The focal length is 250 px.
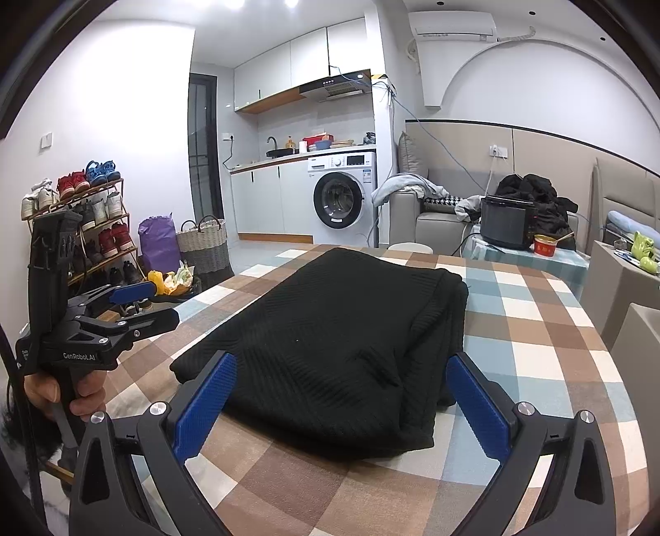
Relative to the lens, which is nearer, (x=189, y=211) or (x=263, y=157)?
(x=189, y=211)

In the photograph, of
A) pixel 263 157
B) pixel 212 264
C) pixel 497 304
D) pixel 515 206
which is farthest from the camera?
pixel 263 157

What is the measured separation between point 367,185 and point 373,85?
3.349ft

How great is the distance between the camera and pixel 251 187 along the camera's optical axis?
2799mm

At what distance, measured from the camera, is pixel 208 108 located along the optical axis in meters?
2.371

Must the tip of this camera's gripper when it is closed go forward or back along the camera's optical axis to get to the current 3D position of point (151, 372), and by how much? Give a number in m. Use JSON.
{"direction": "forward", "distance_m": 0.107}

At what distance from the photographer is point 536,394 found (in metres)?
0.190

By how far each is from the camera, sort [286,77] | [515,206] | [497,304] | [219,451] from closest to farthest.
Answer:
[219,451]
[497,304]
[515,206]
[286,77]

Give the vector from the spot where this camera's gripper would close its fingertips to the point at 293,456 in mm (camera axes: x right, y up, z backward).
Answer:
(-37, -97, -31)

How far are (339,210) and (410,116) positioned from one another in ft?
4.497

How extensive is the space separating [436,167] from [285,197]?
165.3cm

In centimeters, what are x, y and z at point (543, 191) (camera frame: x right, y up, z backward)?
(141.9, 63.9, -124.7)

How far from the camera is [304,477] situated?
5.62 inches

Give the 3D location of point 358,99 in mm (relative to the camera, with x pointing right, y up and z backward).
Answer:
(214, 2078, -2320)

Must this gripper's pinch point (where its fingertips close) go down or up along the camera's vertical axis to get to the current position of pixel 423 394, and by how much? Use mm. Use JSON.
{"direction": "down", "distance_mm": 59}

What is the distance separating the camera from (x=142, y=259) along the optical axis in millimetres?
1415

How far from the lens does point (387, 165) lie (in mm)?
2010

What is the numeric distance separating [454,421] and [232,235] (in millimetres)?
3384

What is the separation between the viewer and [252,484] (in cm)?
13.4

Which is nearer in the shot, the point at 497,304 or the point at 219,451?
the point at 219,451

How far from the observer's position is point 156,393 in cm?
20.7

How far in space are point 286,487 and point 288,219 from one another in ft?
9.202

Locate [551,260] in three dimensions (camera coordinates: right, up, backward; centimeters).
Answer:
(94.3, 10.3, -83.5)

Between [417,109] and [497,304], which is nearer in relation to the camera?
[497,304]

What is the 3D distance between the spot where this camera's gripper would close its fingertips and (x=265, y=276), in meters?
0.398

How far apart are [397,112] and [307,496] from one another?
2660 millimetres

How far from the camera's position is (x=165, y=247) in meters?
1.440
